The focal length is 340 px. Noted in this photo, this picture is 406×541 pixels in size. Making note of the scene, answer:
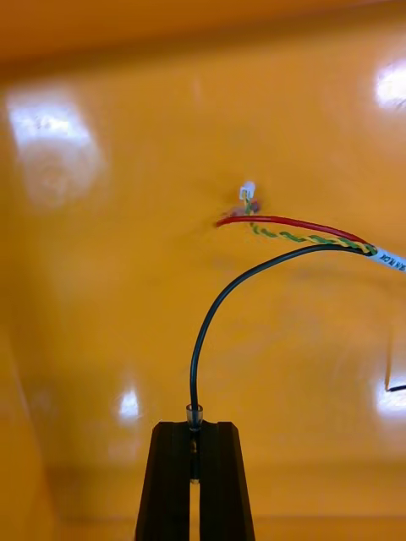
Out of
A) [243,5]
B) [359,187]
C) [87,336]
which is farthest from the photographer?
[87,336]

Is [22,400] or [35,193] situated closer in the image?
[35,193]

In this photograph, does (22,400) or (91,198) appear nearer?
(91,198)

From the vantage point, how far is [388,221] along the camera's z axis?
0.505 feet

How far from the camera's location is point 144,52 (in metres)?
0.144

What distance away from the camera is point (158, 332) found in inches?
6.98

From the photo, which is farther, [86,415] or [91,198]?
[86,415]

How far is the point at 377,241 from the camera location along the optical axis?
0.157 metres

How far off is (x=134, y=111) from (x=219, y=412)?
16.1 cm

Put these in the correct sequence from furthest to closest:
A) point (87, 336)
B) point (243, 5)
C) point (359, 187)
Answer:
1. point (87, 336)
2. point (359, 187)
3. point (243, 5)

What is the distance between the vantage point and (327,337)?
0.171 m

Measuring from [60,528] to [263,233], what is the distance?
0.224 meters

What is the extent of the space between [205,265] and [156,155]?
57 millimetres

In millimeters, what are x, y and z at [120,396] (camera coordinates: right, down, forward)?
(-43, 72, 189)

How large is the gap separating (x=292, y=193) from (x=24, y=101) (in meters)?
0.131

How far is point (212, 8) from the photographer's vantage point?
128 mm

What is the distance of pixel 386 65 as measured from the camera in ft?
0.453

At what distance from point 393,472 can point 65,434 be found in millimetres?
193

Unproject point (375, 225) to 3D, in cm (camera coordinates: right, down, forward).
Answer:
(8.4, -2.1, 15.5)

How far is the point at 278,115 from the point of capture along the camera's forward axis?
0.146 metres

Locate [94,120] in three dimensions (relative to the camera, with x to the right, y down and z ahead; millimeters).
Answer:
(-47, -69, 153)

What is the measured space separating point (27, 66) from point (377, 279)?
191mm

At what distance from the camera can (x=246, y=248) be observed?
0.162 metres
